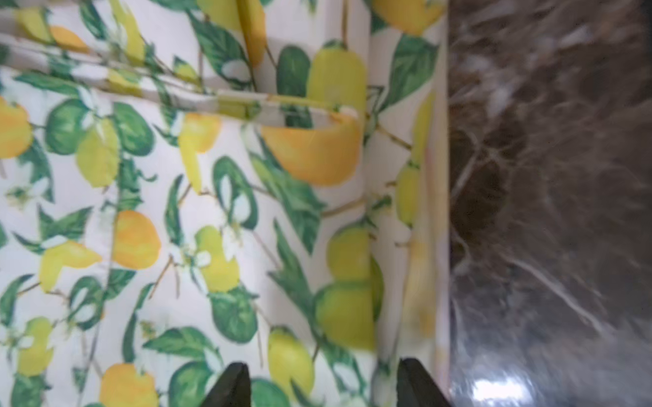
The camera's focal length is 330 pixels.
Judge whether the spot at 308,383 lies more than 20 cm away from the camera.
No
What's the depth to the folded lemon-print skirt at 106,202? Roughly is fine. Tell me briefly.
Roughly 12 cm.
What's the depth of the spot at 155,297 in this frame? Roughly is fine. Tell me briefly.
Depth: 12 cm.
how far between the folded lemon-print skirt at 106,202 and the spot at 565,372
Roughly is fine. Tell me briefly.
Looks like 17 cm.
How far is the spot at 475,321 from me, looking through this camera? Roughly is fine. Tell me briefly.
I'd say 12 cm.
